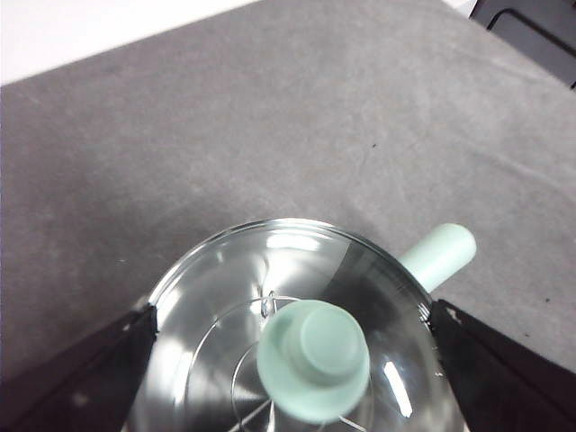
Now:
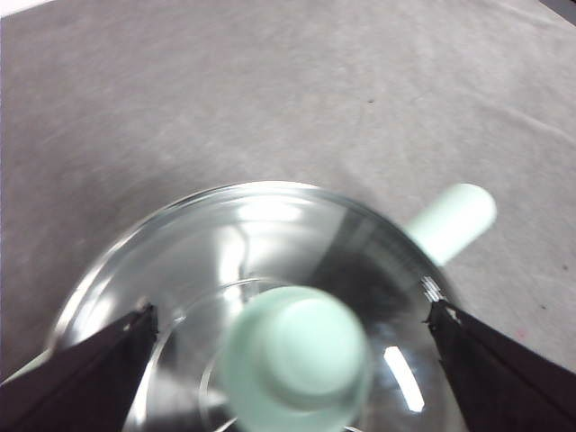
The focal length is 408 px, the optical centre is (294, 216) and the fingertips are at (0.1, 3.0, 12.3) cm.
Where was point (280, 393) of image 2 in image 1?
[305, 374]
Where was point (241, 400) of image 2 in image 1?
[277, 379]
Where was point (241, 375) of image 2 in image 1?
[276, 362]
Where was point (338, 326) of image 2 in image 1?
[348, 327]
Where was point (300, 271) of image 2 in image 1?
[312, 290]
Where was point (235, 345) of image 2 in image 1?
[270, 339]
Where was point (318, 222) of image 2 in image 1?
[328, 251]
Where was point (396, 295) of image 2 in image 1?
[391, 314]
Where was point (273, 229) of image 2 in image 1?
[291, 256]
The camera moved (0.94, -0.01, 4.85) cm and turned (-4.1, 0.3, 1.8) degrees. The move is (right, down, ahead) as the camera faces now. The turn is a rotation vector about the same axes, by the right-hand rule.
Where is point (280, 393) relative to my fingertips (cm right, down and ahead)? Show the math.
Match in image 1: (305, 374)
Lens distortion: small
Corrected for the turn = (305, 374) rotated by (4.1, -0.3, -1.8) degrees = (307, 341)
Parallax in y = 341 - 393 = -52 px
Pixels from centre = 341 - 216 = 125 px
Depth = (focal length * move down - pixels from centre * move ahead) / parallax = (408 * (-0.01) - 125 * 4.85) / (-52) = (-4.08 - 606.25) / (-52) = -610.33 / (-52) = 11.7 cm
Right of the camera = (x - centre x) * depth / focal length = (280 - 294) * 11.7 / 408 = -0.4 cm
Down from the camera = (y - centre y) * depth / focal length = (393 - 216) * 11.7 / 408 = 5.1 cm
From the fingertips = (right, down, depth) - fingertips = (-0.4, 5.1, 11.7) - (0.1, 3.0, 12.3) = (-0.5, 2.1, -0.6) cm
Would the fingertips close on that exact spot? maybe
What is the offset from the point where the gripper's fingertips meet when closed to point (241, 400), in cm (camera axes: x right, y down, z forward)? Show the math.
Match in image 1: (277, 379)
Lens distortion: small
Corrected for the turn = (277, 379) rotated by (4.1, -0.3, -1.8) degrees = (280, 347)
Parallax in y = 347 - 400 = -53 px
Pixels from centre = 347 - 216 = 131 px
Depth = (focal length * move down - pixels from centre * move ahead) / parallax = (408 * (-0.01) - 131 * 4.85) / (-53) = (-4.08 - 635.35) / (-53) = -639.43 / (-53) = 12.1 cm
Right of the camera = (x - centre x) * depth / focal length = (241 - 294) * 12.1 / 408 = -1.6 cm
Down from the camera = (y - centre y) * depth / focal length = (400 - 216) * 12.1 / 408 = 5.5 cm
From the fingertips = (right, down, depth) - fingertips = (-1.6, 5.5, 12.1) - (0.1, 3.0, 12.3) = (-1.7, 2.5, -0.2) cm
Would the fingertips close on that exact spot? no
